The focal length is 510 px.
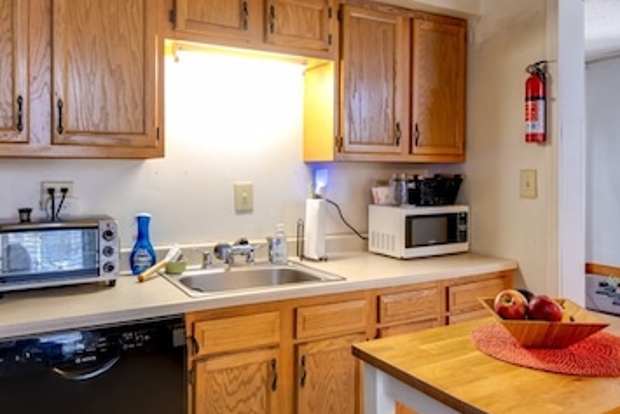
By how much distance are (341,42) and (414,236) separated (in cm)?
102

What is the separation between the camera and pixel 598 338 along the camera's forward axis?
4.41 feet

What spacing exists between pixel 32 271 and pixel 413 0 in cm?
208

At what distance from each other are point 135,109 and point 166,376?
3.29ft

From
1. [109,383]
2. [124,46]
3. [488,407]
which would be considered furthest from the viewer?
[124,46]

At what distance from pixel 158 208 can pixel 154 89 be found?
1.86ft

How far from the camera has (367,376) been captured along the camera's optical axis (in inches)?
49.6

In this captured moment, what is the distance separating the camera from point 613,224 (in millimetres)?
6227

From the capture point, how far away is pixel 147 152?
6.67 ft

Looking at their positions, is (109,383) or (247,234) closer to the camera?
(109,383)

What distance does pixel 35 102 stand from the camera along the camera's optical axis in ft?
6.01

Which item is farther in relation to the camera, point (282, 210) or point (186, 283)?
point (282, 210)

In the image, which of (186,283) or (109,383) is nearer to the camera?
(109,383)

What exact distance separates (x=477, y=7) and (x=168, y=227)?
1.97m

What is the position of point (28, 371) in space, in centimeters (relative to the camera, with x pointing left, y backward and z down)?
(82, -151, 48)

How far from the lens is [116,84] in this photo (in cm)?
195

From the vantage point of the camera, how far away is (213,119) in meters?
2.44

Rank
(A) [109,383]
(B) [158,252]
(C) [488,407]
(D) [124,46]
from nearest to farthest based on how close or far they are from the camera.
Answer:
(C) [488,407], (A) [109,383], (D) [124,46], (B) [158,252]

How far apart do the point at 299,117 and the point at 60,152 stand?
3.96ft

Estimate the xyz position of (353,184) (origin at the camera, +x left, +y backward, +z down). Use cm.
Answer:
(-24, -284, -13)

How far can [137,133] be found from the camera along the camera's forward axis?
200cm

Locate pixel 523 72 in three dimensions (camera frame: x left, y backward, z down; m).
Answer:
(-1.04, -2.50, -0.66)

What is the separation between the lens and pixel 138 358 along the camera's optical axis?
1.66 meters
